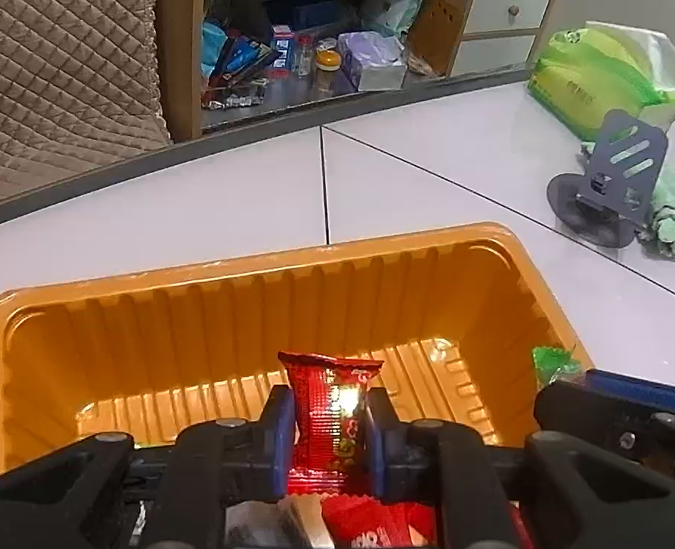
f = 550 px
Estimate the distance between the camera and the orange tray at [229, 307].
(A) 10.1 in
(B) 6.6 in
A
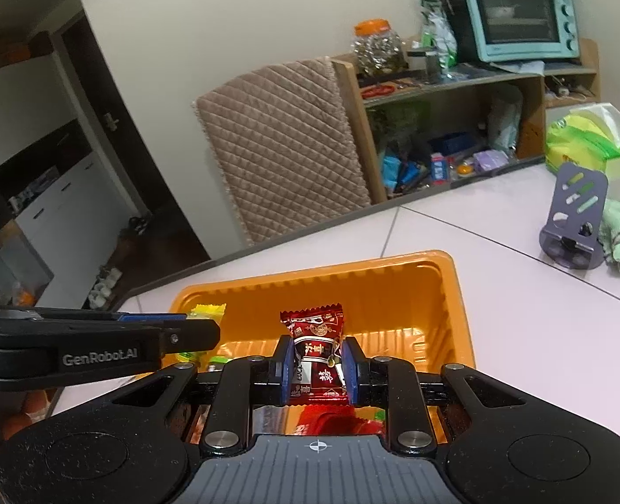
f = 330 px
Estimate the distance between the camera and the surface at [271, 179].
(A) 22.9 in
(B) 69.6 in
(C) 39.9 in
C
